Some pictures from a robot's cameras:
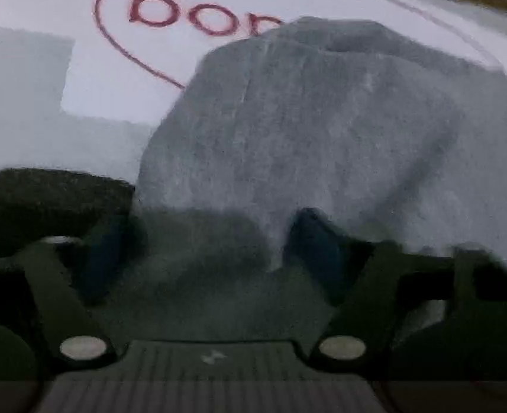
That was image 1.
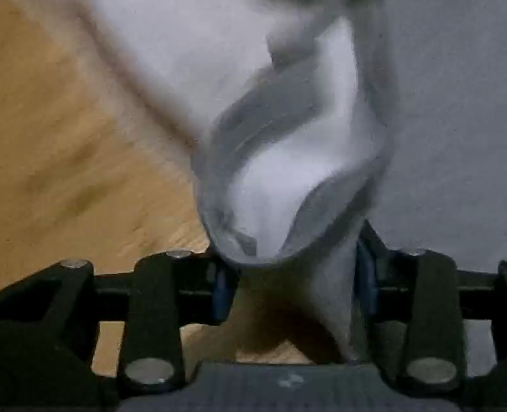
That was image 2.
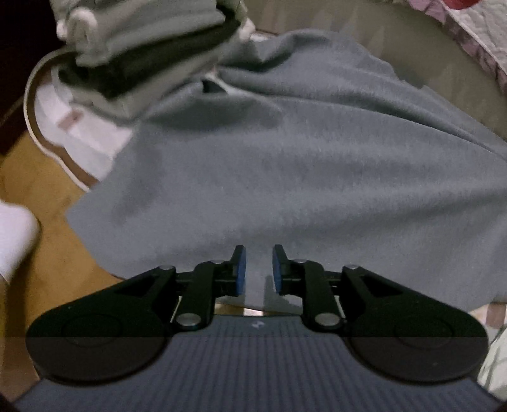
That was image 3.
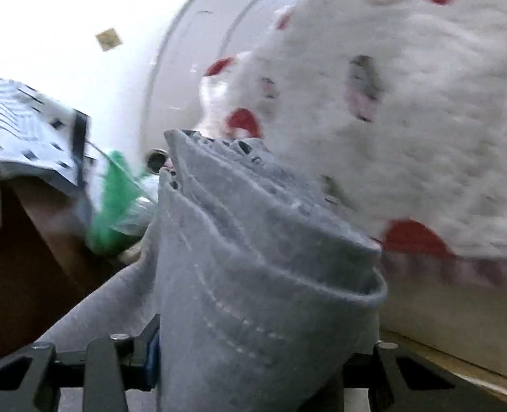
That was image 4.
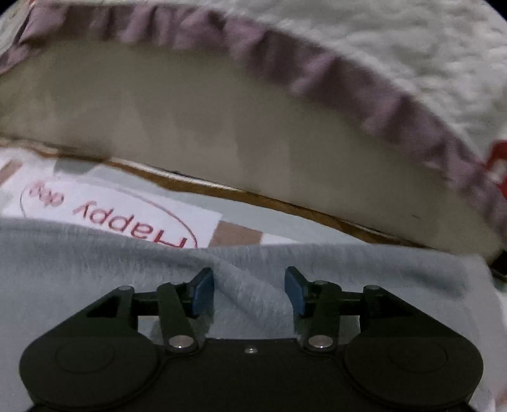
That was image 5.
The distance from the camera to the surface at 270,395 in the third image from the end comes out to 0.037 m.
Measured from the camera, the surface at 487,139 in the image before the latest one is 0.249 m away.
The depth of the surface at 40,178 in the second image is 0.252 m.
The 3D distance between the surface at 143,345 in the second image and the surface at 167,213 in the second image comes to 0.165 m.
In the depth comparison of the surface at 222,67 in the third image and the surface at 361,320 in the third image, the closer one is the surface at 361,320 in the third image.
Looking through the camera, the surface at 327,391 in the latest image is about 0.041 m away.
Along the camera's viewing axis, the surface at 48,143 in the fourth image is 0.484 m out.
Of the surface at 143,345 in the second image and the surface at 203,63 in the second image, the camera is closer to the surface at 143,345 in the second image.
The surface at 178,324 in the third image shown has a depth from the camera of 0.060 m.
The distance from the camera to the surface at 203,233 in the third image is 0.236 m.
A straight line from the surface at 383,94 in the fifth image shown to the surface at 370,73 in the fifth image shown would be 0.017 m long.
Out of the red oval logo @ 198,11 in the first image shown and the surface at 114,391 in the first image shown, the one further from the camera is the red oval logo @ 198,11 in the first image shown.
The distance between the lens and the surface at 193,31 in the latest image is 0.139 m.
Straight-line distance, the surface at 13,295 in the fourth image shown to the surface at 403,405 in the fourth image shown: 0.649 m.
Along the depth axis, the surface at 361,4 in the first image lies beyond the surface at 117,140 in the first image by 0.062 m.
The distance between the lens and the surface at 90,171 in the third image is 0.296 m.
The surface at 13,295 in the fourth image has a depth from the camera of 0.523 m.
